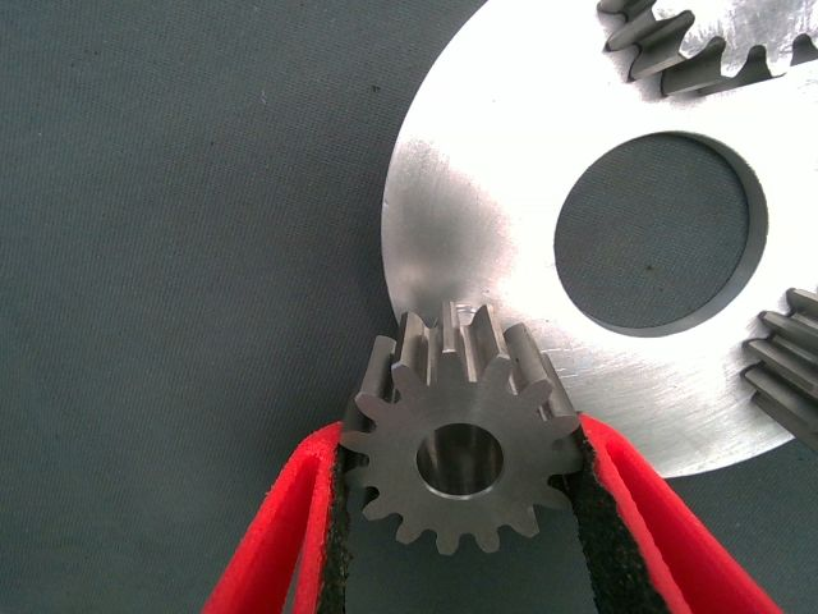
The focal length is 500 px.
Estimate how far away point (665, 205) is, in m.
0.127
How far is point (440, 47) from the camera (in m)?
0.122
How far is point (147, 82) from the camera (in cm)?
13.1
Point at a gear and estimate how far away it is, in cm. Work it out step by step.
Position in the image: (464, 421)
Edge pixels: (342, 435), (578, 420)
Apparent size = sqrt((578 - 342)**2 + (435 - 420)**2) = 236 px
Physical size ~ 3.9 cm
Distance from the camera = focal length * physical size / apparent size = 500 * 3.9 / 236 = 8.3 cm
